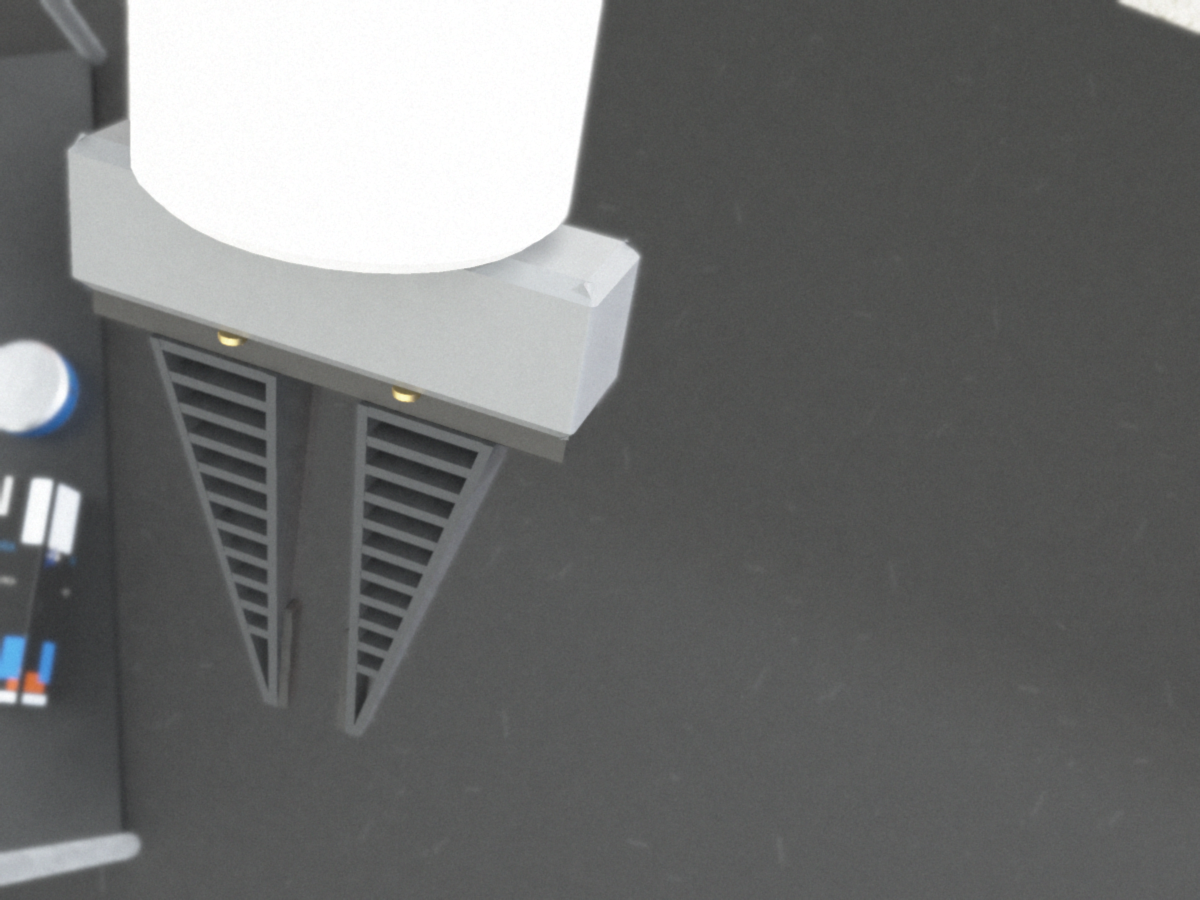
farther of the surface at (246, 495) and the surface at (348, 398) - The surface at (348, 398).
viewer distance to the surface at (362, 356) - 0.24 metres.
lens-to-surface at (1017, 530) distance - 1.29 metres.
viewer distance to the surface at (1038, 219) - 1.36 metres.
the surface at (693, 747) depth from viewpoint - 1.25 metres.
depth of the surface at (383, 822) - 1.24 metres.
